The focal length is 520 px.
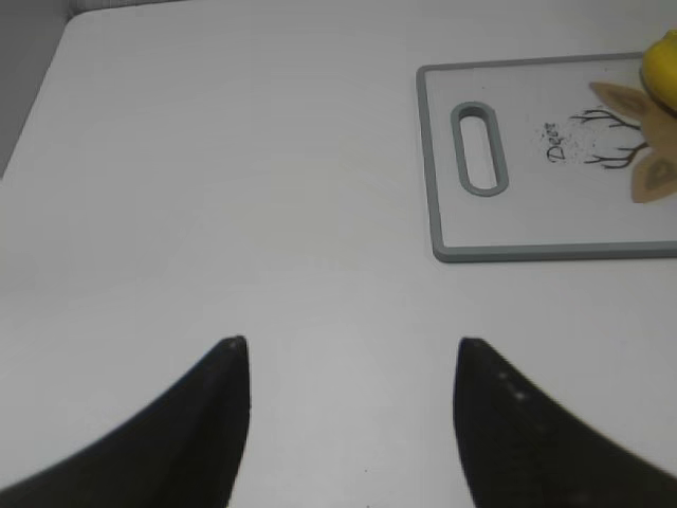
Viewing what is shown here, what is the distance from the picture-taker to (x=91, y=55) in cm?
59.0

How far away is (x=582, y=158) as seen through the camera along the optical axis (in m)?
0.437

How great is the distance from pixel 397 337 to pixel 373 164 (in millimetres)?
165

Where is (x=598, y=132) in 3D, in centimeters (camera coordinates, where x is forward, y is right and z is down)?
(45.0, 22.1, -9.1)

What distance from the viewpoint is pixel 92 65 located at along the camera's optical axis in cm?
57.9

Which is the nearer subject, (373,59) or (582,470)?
(582,470)

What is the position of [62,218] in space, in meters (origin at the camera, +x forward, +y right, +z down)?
(0.459, -0.245, -0.017)

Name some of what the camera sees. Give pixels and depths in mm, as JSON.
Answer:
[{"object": "board", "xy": [529, 200], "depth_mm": 418}]

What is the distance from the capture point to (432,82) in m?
0.505

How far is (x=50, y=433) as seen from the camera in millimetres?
353

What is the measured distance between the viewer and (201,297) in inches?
15.82

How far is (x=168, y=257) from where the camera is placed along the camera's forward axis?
42.6 centimetres

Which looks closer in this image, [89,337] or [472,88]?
[89,337]

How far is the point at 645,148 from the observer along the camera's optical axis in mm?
436

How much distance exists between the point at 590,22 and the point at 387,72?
21.9 centimetres

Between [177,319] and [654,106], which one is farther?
[654,106]

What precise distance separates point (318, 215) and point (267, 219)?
0.145ft

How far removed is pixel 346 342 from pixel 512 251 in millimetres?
143
